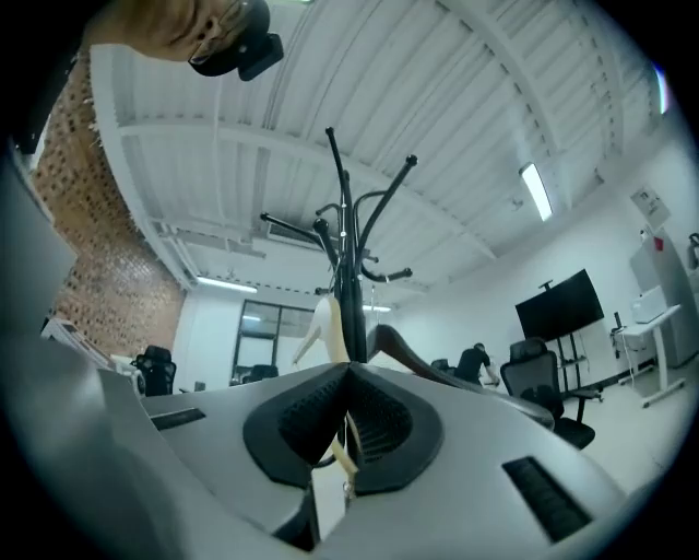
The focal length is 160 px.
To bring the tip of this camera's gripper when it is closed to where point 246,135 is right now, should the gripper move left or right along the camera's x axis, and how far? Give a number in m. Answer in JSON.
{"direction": "left", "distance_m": 1.184}

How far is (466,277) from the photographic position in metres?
4.917

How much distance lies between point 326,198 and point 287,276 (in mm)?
3365

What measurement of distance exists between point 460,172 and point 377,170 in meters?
1.465

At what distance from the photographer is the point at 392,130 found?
1777mm

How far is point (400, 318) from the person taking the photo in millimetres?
7374

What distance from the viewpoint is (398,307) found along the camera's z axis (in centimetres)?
766.7

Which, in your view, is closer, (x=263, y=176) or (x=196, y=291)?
(x=263, y=176)

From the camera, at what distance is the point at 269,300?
6337mm

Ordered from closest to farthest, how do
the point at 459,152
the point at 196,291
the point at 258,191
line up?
1. the point at 459,152
2. the point at 258,191
3. the point at 196,291

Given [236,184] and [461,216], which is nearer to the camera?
[236,184]

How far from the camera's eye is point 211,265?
14.934ft

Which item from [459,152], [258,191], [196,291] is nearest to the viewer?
[459,152]

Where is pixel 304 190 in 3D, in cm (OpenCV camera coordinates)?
(-67.3, -148.8, 261.5)

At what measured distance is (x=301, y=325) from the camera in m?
6.844

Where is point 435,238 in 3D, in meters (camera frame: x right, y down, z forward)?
(2.263, -0.974, 3.775)

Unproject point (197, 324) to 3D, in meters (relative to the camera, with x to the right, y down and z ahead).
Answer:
(-5.082, 1.594, 4.575)

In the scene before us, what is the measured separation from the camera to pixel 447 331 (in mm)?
5154

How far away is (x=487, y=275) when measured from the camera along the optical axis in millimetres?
4242

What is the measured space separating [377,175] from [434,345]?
590.0cm

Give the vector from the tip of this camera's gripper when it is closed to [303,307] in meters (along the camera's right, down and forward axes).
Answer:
(-1.703, 1.189, 6.740)

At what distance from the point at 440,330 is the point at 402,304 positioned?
231.6 centimetres

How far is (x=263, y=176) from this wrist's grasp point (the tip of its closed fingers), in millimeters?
3043

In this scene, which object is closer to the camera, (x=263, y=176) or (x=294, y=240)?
(x=263, y=176)

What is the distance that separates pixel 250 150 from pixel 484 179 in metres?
3.937

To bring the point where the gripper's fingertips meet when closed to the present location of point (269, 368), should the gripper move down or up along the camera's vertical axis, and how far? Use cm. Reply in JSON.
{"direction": "down", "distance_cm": 151.3}

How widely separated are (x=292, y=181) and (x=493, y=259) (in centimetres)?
555.4
